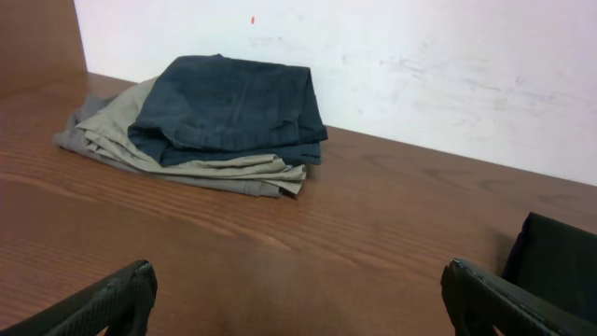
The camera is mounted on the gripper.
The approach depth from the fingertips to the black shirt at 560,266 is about 15.5 cm.
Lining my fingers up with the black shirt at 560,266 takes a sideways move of 25.9 cm right.
